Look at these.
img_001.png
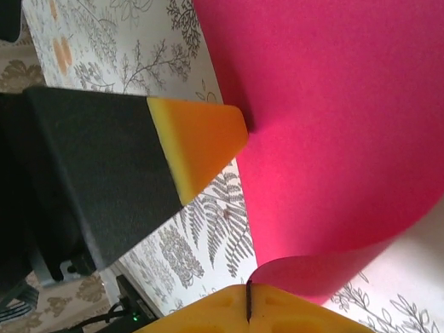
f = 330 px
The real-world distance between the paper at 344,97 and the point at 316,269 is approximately 61 millimeters.
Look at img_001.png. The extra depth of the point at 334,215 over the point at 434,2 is 40 millimeters.
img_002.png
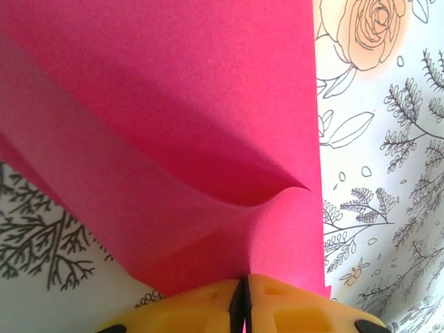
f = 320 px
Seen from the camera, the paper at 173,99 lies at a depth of 64 millimeters.
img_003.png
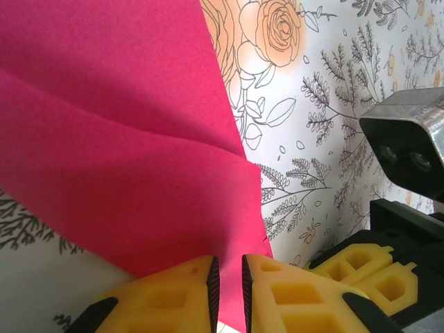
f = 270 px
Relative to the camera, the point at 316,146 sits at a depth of 132 millimeters.
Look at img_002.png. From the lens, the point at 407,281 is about 165 millimeters away.
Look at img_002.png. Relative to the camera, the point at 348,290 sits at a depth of 130 millimeters.
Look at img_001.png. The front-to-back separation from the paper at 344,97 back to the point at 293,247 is 38 millimeters.
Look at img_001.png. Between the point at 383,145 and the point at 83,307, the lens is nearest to the point at 383,145.
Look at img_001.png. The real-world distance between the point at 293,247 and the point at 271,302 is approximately 54 millimeters.
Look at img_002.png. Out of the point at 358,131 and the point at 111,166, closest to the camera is the point at 111,166.
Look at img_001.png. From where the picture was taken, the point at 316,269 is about 115 millimeters away.
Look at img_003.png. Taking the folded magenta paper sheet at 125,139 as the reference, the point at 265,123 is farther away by 37 millimeters.
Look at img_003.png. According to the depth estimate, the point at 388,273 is 112 millimeters from the camera.
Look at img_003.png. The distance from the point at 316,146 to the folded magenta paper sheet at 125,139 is 95 millimeters.
